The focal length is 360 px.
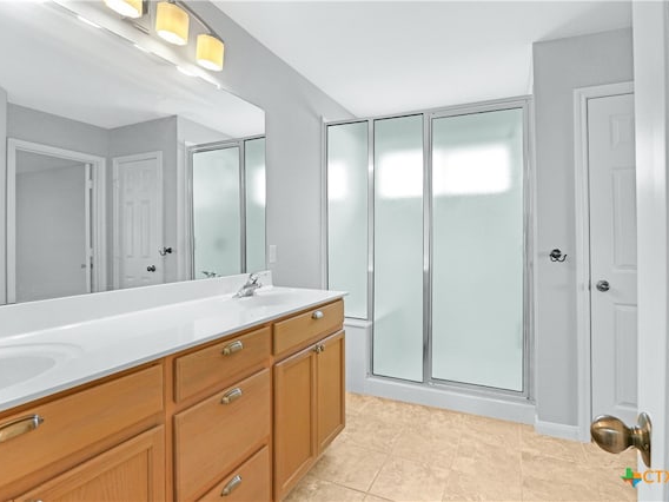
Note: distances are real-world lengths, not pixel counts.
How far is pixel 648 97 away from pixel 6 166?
1623 mm

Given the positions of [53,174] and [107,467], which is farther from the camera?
[53,174]

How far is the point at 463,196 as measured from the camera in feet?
8.74

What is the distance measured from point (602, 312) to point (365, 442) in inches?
64.4

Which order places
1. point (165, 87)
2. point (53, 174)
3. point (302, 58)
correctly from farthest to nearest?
point (302, 58), point (165, 87), point (53, 174)

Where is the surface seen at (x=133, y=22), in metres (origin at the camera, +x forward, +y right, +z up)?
(1.53, -0.84, 0.95)

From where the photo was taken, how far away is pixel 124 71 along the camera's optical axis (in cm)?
152

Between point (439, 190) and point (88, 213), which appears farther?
point (439, 190)

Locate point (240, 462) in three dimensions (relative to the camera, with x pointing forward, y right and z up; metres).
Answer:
(1.31, -0.34, -0.77)

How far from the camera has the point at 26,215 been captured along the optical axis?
4.01 ft

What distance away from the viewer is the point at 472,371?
8.73 ft

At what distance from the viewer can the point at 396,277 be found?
2.93 m

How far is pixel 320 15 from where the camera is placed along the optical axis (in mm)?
1995

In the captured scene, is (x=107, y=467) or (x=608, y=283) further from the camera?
(x=608, y=283)

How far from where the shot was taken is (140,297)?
1562 mm

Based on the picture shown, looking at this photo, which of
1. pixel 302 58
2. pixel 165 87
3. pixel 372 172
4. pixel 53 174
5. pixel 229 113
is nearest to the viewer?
pixel 53 174

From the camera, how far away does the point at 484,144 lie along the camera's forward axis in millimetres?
2586

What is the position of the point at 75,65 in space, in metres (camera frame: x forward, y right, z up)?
(1.36, -0.96, 0.69)

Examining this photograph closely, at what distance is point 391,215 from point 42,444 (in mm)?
2519

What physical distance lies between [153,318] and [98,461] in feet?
2.03

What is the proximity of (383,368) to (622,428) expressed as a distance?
8.46 ft

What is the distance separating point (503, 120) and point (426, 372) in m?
1.97

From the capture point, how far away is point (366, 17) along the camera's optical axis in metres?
1.99
